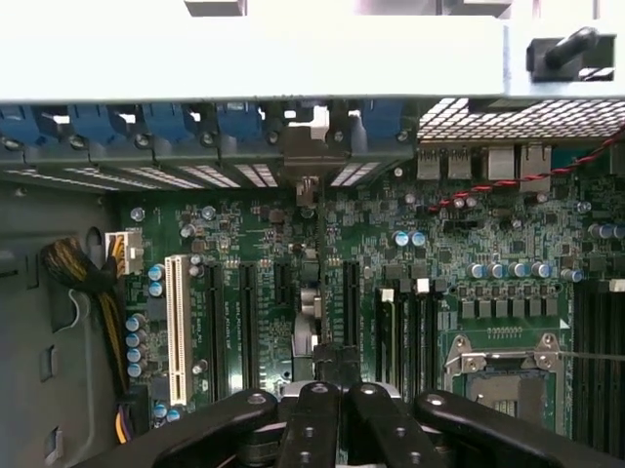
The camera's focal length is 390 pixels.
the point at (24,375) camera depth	6 inches
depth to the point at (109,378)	9 inches
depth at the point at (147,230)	9 inches
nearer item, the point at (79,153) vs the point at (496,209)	The point at (79,153)
